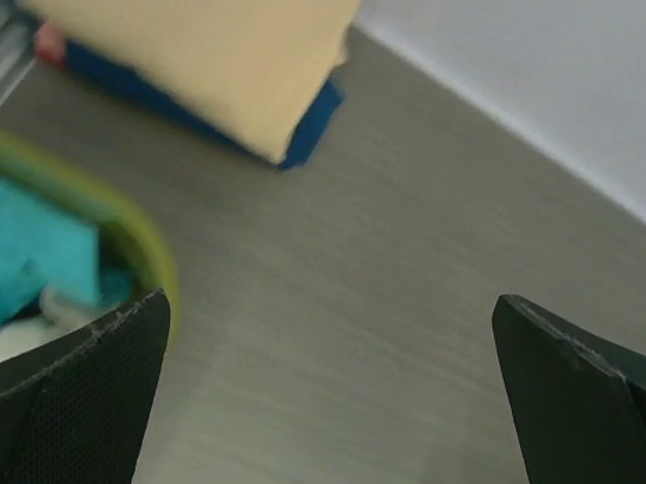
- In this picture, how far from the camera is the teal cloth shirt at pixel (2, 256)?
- 346mm
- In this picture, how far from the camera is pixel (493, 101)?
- 663mm
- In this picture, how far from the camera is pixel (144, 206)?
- 491mm
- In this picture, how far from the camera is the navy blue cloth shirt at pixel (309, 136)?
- 504mm
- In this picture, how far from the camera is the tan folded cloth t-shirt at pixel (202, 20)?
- 441mm
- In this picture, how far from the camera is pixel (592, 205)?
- 706mm
